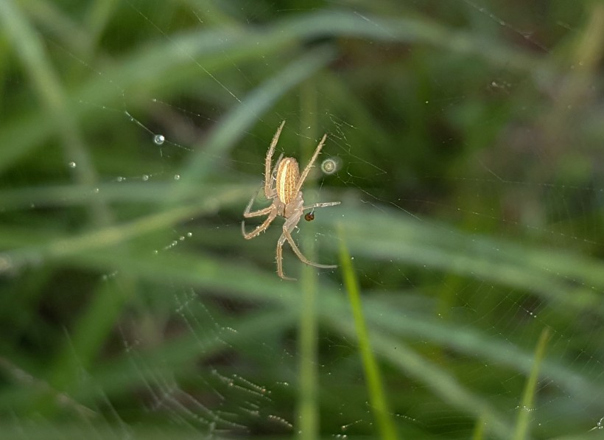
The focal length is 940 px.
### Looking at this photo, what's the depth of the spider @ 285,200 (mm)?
Somewhere near 119 mm.

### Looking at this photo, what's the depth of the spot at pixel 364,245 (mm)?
Somewhere near 125 mm.

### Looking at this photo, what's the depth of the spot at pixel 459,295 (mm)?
Somewhere near 126 mm.

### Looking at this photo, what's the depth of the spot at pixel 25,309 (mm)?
Somewhere near 143 mm.

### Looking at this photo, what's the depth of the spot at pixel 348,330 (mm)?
Somewhere near 122 mm.

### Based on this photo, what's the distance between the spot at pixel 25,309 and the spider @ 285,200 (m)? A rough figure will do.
Close to 0.05 m.

